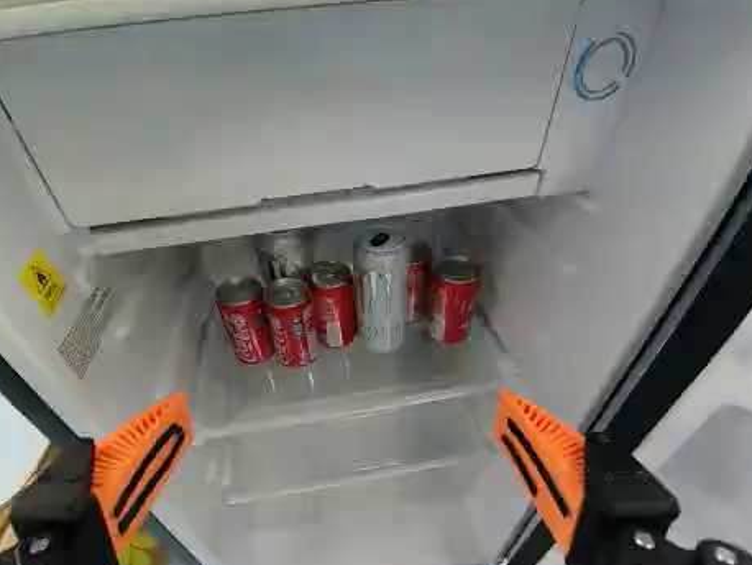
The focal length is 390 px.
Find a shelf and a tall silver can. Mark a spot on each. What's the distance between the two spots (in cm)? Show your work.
Shelf: pixel (368, 404), depth: about 46.0 cm
Tall silver can: pixel (385, 296), depth: about 43.7 cm
Offset across the image: about 12.7 cm
Depth offset = 46.0 - 43.7 = 2.3 cm
Total distance = sqrt(offset across the image^2 + depth offset^2) = sqrt(12.7^2 + 2.3^2) = 12.9 cm
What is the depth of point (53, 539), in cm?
10.4
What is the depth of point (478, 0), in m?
0.21
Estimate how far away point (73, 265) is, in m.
0.27
